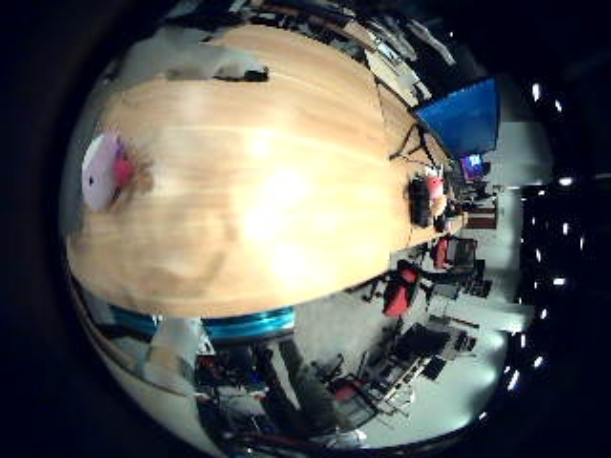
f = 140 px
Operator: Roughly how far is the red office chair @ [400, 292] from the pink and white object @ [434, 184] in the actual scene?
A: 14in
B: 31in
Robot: B: 31in
